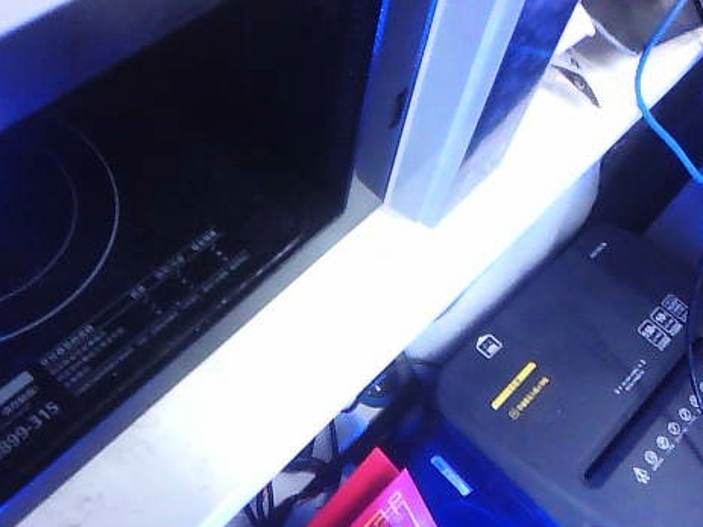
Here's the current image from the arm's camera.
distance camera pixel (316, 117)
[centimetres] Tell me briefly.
34.4 cm from the camera.
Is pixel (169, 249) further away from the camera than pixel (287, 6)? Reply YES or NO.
YES
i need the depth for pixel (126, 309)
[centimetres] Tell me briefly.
Depth: 34.7 cm.
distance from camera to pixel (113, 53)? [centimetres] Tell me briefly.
Approximately 17.9 cm.
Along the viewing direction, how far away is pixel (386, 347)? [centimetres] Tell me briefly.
The depth is 41.4 cm.
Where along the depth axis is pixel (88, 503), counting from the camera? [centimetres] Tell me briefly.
The camera is 34.3 cm from pixel (88, 503).
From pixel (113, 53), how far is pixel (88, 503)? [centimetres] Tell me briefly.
The distance is about 24.9 cm.
